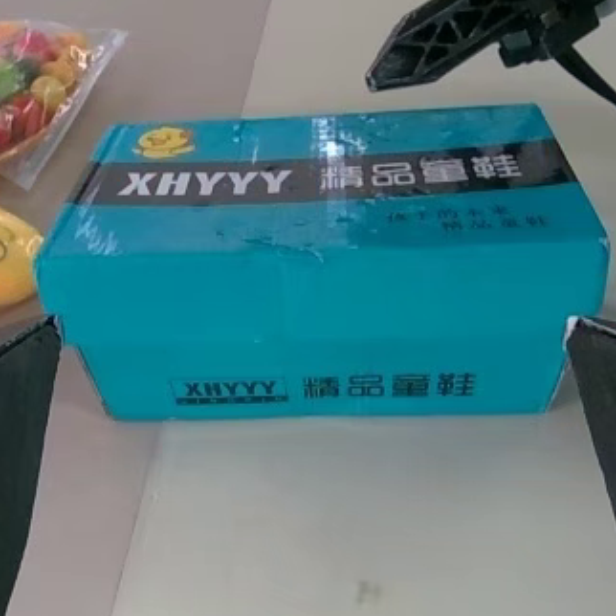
The true width of the box at (322, 257) is 5.3 inches.
The true length of the box at (322, 257), not its pixel size, is 8.2 inches.
